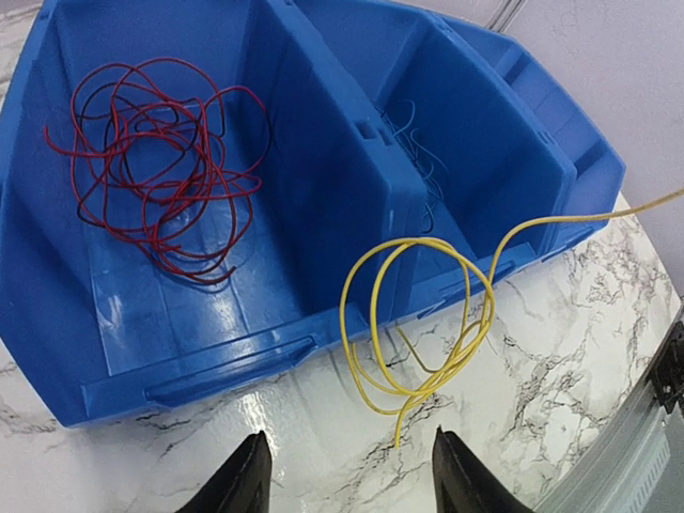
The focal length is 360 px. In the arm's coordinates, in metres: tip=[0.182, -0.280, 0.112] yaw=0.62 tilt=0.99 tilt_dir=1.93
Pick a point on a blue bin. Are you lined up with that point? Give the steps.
Blue bin: at (112, 339)
Going straight down, the gripper lands at: (284, 448)
Error right in the image: about -0.101 m
Error up in the image: about 0.048 m
Image right, in the arm's axes = (cos(yaw), sin(yaw)) = (cos(0.62), sin(0.62)) = (0.814, 0.581)
Image up, in the arm's axes = (-sin(yaw), cos(yaw)) = (-0.581, 0.814)
Move = error right * image right + error up * image up = -0.101 * (0.814, 0.581) + 0.048 * (-0.581, 0.814) = (-0.110, -0.020) m
Target = tip + move = (0.182, -0.280) + (-0.110, -0.020) = (0.072, -0.300) m
Length of the move = sqrt((-0.110)^2 + (-0.020)^2) = 0.112 m
Lined up (within 0.02 m)? 0.112 >= 0.02, so no
